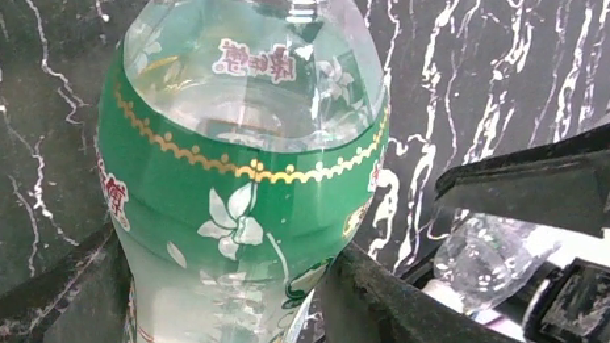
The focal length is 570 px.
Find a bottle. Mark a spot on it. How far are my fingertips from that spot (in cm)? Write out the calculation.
Where the fingertips would meet: pixel (224, 237), depth ≈ 14.9 cm
Bottle: pixel (243, 104), depth ≈ 9.3 cm
Forward = object depth - fingertip depth = 9.3 - 14.9 = -5.6 cm
Right of the fingertips ≈ 0.4 cm
Down from the fingertips ≈ -2.9 cm
Straight-line distance = sqrt(forward^2 + right^2 + down^2) = sqrt((-5.6)^2 + 0.4^2 + (-2.9)^2) = 6.3 cm
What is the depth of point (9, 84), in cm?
18.9
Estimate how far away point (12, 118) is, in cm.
19.4
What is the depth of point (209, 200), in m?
0.10
